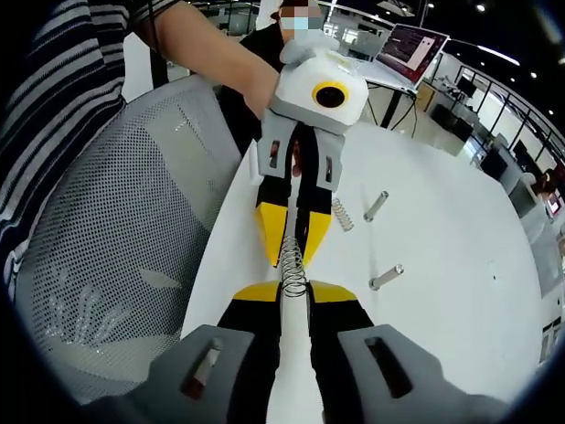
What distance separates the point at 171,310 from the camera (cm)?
Approx. 18.5 cm.
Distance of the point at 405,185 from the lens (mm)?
Approx. 369 mm.
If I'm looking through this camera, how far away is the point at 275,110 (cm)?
Approx. 14.9 cm.
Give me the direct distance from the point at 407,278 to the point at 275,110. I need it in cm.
Approx. 27.7 cm.
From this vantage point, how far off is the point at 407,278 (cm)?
Approx. 23.0 cm.
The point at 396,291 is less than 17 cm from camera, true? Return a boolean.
False
